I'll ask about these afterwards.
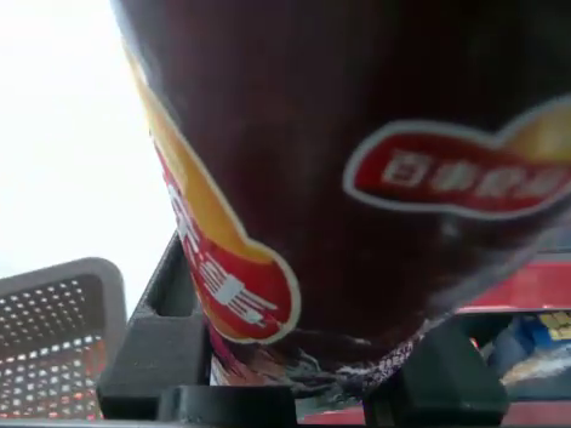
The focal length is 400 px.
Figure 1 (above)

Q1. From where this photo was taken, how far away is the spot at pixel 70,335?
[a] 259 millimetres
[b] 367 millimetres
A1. b

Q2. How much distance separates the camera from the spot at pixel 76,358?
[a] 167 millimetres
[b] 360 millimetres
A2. b

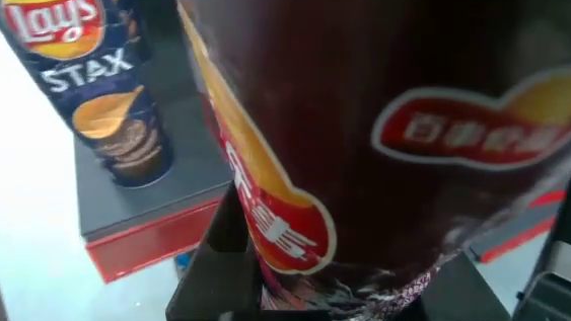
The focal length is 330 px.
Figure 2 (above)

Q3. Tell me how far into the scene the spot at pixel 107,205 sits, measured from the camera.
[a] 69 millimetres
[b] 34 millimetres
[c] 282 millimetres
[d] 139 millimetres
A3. c

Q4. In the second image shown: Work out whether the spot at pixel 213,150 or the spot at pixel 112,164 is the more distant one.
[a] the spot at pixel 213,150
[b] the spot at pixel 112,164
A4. a

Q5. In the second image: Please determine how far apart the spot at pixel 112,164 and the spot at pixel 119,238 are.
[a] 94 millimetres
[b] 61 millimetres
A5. b

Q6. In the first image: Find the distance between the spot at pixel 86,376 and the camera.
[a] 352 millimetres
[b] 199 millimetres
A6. a

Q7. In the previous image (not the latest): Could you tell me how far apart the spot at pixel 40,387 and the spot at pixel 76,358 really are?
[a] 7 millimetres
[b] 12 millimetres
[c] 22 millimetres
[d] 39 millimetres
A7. d

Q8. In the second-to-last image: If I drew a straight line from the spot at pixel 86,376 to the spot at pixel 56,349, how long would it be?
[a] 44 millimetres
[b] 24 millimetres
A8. a

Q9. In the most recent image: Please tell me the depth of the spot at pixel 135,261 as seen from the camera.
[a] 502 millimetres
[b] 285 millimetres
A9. b

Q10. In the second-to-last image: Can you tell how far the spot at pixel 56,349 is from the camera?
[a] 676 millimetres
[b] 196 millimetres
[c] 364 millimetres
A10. c

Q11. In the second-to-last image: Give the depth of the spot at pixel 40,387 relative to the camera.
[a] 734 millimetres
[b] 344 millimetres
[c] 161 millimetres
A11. b

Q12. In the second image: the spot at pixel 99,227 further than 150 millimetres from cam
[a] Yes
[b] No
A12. a

